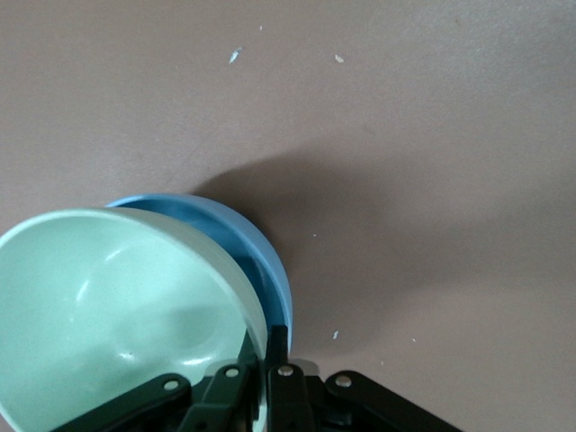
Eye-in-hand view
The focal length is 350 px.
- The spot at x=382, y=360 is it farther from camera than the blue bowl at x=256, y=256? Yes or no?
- Yes.
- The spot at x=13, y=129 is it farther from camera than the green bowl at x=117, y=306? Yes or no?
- Yes.
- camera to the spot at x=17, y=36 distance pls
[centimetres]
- 21.5 centimetres.
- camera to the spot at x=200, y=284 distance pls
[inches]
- 6.7 inches.
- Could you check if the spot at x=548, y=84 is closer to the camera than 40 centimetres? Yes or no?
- Yes.
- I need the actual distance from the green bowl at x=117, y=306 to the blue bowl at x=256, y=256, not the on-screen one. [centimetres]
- 7.7 centimetres.
